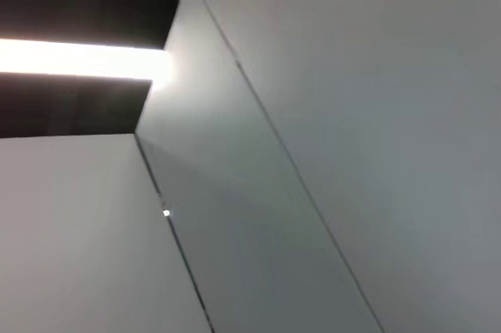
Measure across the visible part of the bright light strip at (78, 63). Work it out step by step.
True size ≈ 5.7 cm
Endpoints: (78, 76), (80, 44)
Size in the image = sqrt((80 - 78)^2 + (76 - 44)^2) = 32 px
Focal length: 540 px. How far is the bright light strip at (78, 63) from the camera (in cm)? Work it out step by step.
Depth = focal length * true size / size in the image = 540 * 5.7 / 32 = 96.2 cm
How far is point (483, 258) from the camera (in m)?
0.56
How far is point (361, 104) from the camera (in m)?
0.66
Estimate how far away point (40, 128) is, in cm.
285.5
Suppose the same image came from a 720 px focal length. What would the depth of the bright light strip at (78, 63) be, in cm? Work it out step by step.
Depth = focal length * true size / size in the image = 720 * 5.7 / 32 = 128.2 cm
